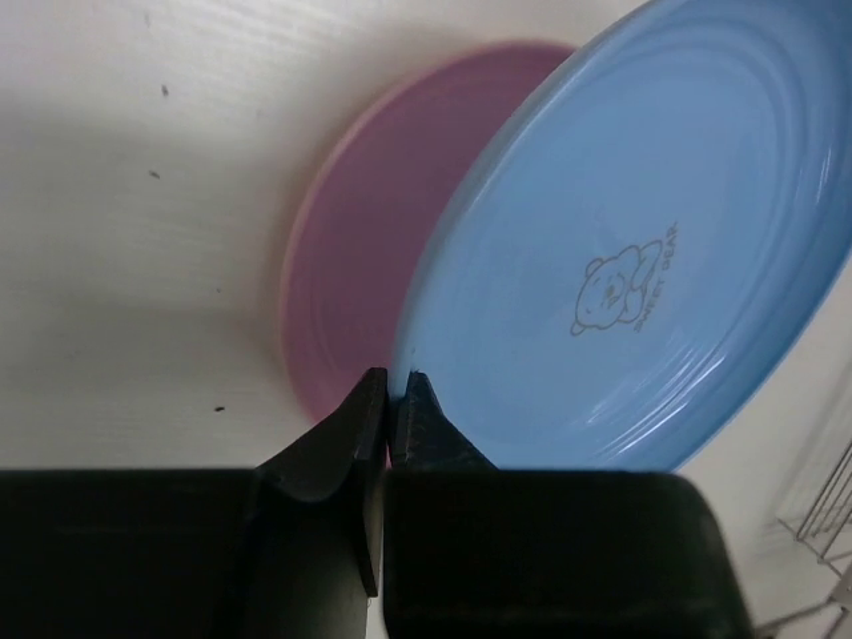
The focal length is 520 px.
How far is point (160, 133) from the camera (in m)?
0.169
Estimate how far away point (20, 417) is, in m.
0.185
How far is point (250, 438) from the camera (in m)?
0.230
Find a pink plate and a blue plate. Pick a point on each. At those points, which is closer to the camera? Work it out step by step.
Pink plate: pixel (377, 199), depth ~ 20.8 cm
Blue plate: pixel (643, 240), depth ~ 17.1 cm
Compare the depths: 17.1 < 20.8
Answer: blue plate
